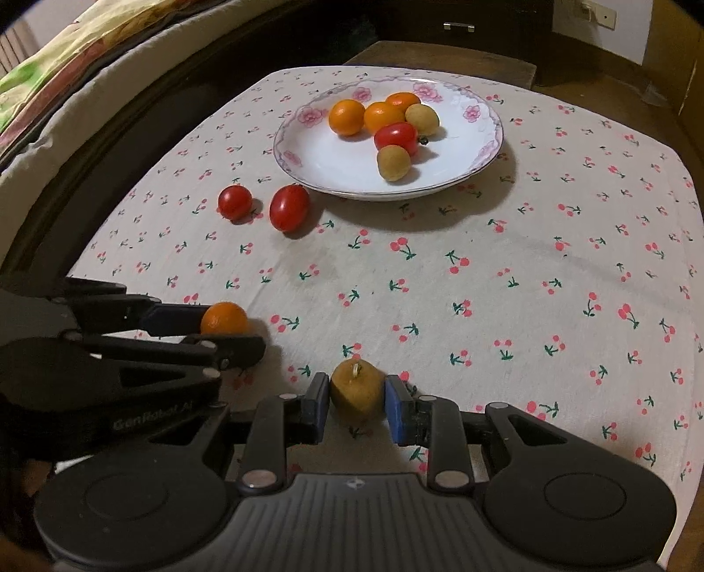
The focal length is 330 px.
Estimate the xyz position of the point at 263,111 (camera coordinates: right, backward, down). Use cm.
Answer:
(-11.3, -34.5, -24.1)

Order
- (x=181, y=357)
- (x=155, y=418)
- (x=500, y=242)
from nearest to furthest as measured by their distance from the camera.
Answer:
(x=155, y=418) → (x=181, y=357) → (x=500, y=242)

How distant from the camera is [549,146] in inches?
9.41

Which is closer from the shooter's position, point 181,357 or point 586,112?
point 181,357

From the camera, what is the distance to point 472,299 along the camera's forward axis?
0.190m

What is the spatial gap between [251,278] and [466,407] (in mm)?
165

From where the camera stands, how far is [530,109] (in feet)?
0.871

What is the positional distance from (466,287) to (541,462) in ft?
0.483

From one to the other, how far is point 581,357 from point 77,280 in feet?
0.983

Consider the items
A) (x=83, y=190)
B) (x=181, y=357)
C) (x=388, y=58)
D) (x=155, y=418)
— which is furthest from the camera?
(x=388, y=58)

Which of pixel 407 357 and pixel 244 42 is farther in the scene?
pixel 244 42

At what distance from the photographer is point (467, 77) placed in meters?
0.304

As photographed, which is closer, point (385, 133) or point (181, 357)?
point (181, 357)

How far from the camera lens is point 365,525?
0.149ft

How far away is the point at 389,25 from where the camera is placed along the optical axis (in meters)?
0.755

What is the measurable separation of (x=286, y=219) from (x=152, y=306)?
0.108m

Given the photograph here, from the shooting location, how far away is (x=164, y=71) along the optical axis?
323 millimetres

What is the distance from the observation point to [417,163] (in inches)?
9.55

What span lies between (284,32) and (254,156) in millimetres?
469

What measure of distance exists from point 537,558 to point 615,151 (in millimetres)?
358

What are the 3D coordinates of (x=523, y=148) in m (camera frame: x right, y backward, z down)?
(0.152, -0.243, -0.143)

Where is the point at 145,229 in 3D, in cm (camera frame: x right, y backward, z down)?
(-21.1, -27.7, -7.8)

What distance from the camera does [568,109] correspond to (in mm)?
254
